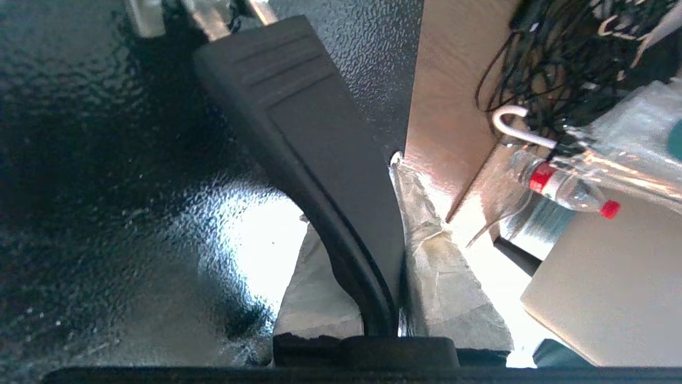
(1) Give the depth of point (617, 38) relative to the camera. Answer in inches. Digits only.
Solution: 26.3
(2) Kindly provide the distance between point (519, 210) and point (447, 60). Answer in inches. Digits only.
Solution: 22.7
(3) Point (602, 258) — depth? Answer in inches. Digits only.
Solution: 30.2
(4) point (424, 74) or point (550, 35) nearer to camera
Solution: point (424, 74)
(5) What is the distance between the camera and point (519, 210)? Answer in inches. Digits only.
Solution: 36.8
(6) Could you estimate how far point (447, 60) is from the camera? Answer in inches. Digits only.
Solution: 20.9
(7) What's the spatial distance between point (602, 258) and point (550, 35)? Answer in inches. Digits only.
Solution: 20.0
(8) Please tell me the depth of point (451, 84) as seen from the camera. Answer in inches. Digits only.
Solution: 22.0
